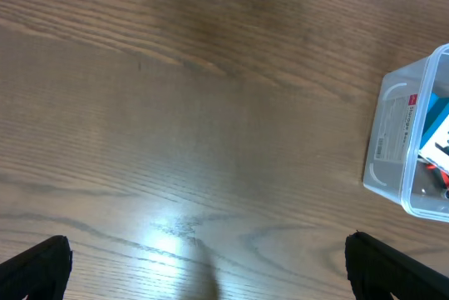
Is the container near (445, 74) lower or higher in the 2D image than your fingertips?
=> The container near (445, 74) is higher in the 2D image.
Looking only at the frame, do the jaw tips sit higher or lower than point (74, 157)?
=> In the frame, the jaw tips appear lower than point (74, 157).
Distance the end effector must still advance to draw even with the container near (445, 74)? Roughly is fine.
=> 0.29 m forward.
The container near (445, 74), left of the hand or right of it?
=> Hmm, right.
